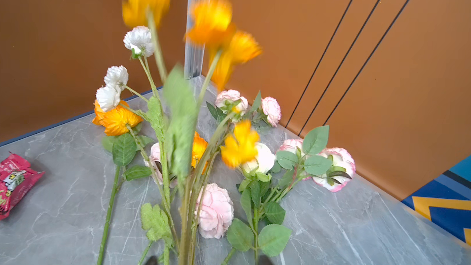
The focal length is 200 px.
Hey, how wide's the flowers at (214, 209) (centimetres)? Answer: 4.7 cm
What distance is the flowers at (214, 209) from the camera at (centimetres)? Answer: 26.8 cm
